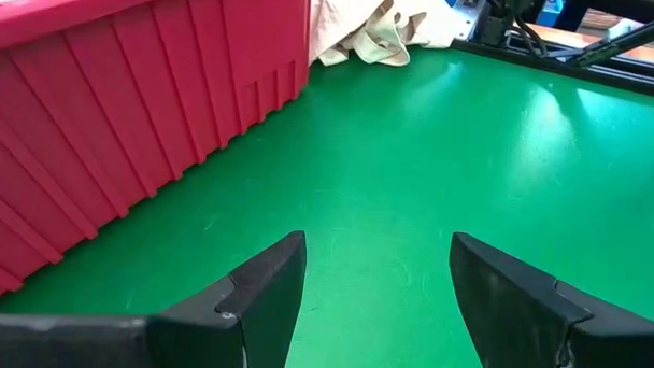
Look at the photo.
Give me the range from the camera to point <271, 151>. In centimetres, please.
Point <271, 151> sits about 43.9 cm away.
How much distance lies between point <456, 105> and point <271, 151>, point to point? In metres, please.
I'd say 0.278 m.
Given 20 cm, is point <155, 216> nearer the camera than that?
No.
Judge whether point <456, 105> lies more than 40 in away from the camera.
No.
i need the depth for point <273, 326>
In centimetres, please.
Its depth is about 7.6 cm.
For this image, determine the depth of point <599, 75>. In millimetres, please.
545 mm or so.
